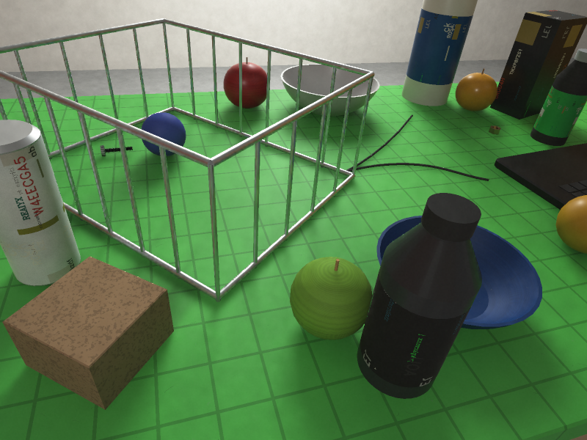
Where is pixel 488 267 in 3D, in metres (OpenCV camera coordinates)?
(0.190, 0.046, 0.401)

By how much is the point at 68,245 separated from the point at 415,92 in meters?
0.650

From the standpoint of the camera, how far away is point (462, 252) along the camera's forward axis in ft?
0.771

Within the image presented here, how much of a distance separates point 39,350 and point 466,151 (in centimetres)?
59.6

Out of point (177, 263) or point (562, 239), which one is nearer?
point (177, 263)

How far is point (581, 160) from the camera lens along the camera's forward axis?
0.609 m

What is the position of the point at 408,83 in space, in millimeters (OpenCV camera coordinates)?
(218, -260, 782)

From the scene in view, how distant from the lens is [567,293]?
0.398 metres

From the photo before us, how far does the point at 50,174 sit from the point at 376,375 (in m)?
0.290

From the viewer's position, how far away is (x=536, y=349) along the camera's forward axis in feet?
1.124

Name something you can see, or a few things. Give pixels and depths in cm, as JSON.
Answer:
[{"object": "box", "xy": [537, 61], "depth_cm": 70.0}, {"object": "bowl", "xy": [321, 84], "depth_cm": 77.2}, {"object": "can", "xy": [32, 209], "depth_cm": 31.3}]

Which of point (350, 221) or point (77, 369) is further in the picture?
point (350, 221)

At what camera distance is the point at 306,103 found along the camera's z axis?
66.5 cm

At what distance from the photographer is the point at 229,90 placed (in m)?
0.668

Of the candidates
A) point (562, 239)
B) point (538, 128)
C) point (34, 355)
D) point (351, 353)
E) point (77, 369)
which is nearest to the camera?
point (77, 369)

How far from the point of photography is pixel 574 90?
2.034 feet

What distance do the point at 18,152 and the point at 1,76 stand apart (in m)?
0.144

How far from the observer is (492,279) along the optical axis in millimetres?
392
